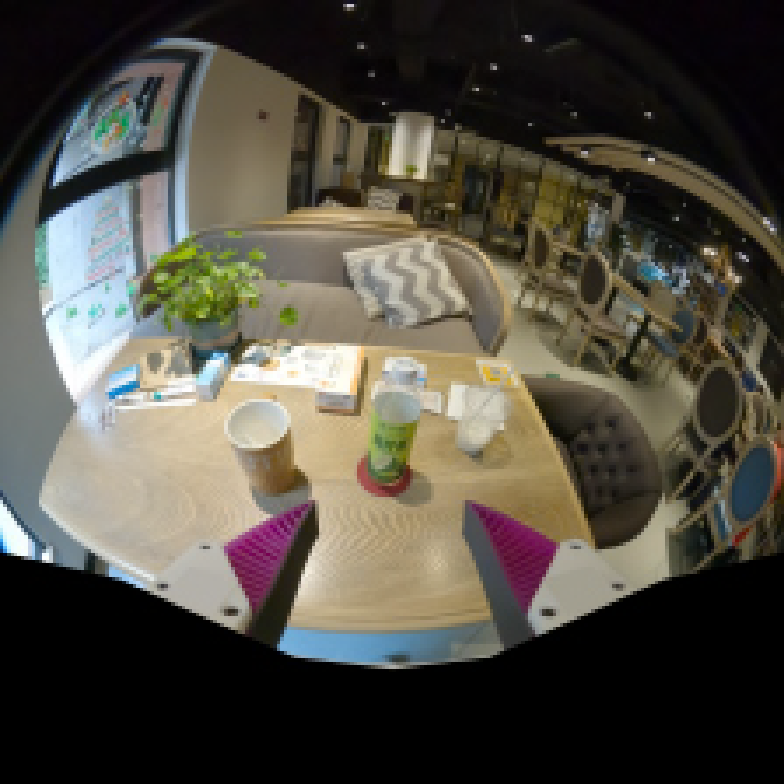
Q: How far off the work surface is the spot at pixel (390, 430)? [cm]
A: Relative to the work surface, the height of the spot at pixel (390, 430) is 14.2 centimeters.
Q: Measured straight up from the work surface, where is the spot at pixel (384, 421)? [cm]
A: Relative to the work surface, the height of the spot at pixel (384, 421) is 15.4 centimeters.
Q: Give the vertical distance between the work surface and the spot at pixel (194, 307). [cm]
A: Relative to the work surface, the height of the spot at pixel (194, 307) is 15.6 centimeters.
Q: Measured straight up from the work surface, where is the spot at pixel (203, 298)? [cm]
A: Measured up from the work surface, the spot at pixel (203, 298) is at 17.6 centimeters.
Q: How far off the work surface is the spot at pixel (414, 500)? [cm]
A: Relative to the work surface, the height of the spot at pixel (414, 500) is 0.0 centimeters.
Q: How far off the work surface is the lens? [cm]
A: The camera is 42.7 centimeters above the work surface.
